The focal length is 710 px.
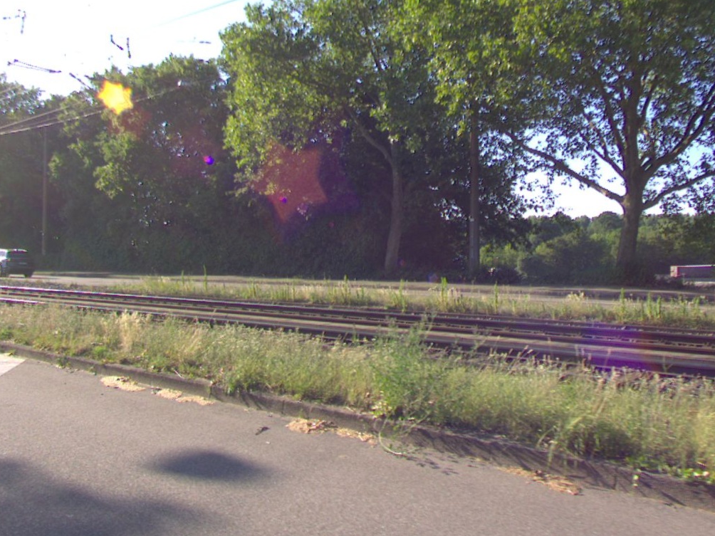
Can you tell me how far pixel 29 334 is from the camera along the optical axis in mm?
10206

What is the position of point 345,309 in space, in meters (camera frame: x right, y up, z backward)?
(-0.28, -0.93, -16.52)

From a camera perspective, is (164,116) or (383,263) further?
(164,116)

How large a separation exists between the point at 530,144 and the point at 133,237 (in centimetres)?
2958

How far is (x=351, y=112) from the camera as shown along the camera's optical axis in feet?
121

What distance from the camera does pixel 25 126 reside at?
205 ft

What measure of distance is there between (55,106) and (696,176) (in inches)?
2131

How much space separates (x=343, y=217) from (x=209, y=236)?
13835mm

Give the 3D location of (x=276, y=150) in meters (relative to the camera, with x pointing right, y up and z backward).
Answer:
(-3.80, 5.39, -33.32)

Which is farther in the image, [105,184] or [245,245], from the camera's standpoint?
[105,184]

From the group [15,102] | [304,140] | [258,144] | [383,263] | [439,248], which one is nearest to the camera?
[258,144]

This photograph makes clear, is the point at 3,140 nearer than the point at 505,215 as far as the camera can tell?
No

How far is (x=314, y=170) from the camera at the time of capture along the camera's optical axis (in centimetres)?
3657

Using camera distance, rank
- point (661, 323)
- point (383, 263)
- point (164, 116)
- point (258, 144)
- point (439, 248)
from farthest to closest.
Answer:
point (164, 116), point (439, 248), point (383, 263), point (258, 144), point (661, 323)

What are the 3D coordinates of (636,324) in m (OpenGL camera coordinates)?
(4.82, -0.94, -12.34)

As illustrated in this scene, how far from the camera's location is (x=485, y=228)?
1378 inches

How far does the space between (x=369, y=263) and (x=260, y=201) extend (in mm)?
7282

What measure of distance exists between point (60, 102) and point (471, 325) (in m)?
59.4

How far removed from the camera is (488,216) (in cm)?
3436

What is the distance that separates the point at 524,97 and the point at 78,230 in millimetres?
38668

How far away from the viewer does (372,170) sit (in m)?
35.9

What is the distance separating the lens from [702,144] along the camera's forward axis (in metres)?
29.0

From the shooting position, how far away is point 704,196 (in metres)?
33.7
